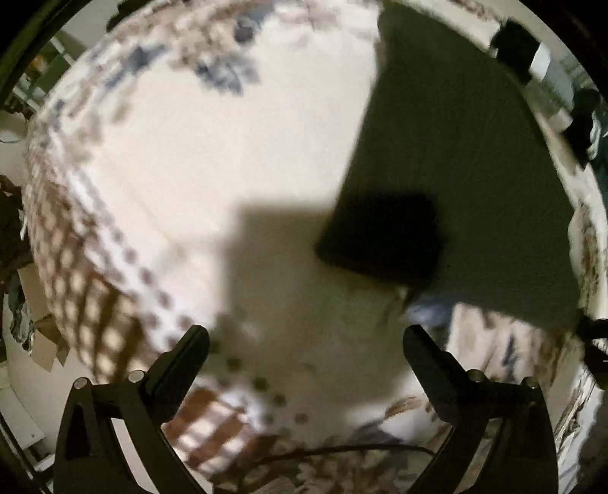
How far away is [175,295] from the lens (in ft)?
0.37

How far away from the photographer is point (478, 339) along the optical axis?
126 mm

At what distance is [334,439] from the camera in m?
0.12

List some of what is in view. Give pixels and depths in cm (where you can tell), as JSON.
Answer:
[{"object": "floral bed cover", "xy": [236, 152], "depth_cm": 12.4}, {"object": "dark green knitted garment", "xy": [448, 152]}]

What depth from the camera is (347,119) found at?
133mm

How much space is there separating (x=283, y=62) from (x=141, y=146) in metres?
0.13

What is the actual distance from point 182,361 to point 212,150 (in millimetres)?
117

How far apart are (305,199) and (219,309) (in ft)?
0.25

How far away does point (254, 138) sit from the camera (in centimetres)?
12.6

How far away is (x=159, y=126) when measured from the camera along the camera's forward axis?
0.12 metres

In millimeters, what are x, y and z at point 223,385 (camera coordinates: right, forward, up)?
(-52, 120, -81)

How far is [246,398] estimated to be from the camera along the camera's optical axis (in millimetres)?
121

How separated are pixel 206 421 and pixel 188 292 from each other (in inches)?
3.69

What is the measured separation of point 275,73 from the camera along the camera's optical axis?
13.4 cm

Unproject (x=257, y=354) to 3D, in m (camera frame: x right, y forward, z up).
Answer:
(-0.029, 0.124, -0.058)
